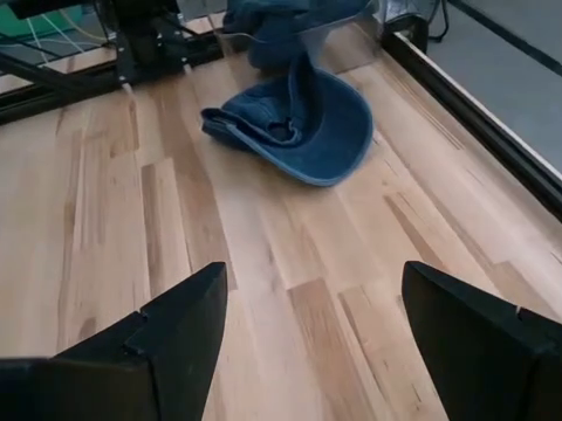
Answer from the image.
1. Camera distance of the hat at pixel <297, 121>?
Roughly 498 mm
